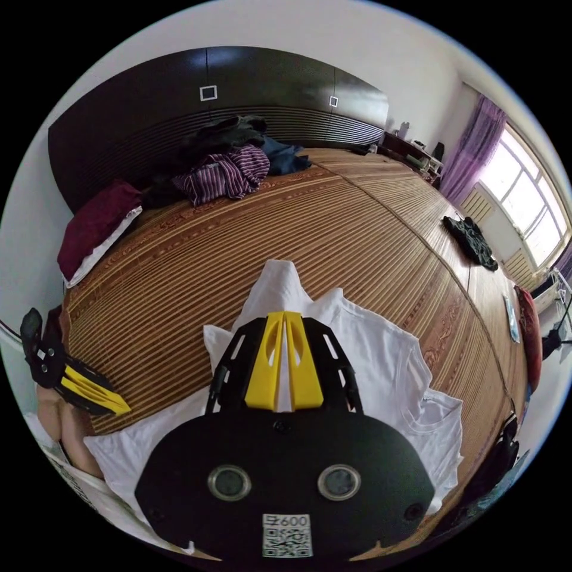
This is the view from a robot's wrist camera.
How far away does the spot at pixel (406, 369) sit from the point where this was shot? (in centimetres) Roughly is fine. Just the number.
28
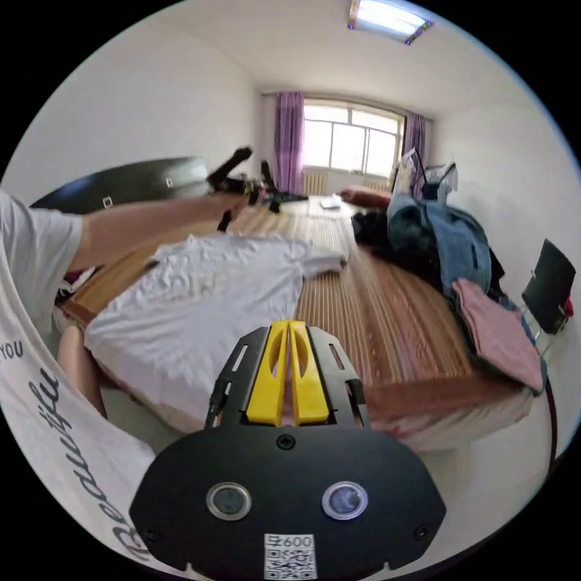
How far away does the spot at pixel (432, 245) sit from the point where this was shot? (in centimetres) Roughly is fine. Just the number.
69
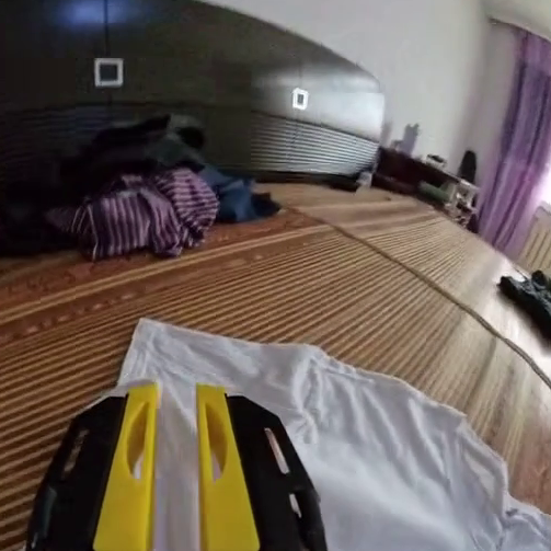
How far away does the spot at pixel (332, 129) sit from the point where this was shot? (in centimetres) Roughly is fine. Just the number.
164
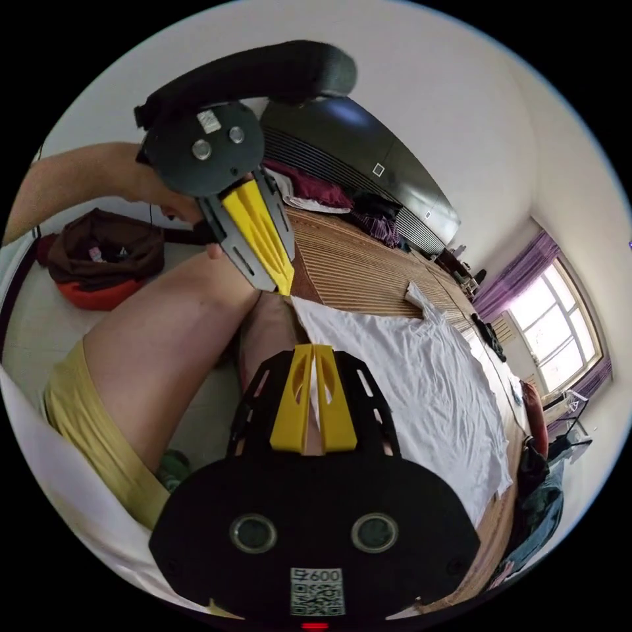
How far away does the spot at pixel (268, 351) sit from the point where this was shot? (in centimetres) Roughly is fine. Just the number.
33
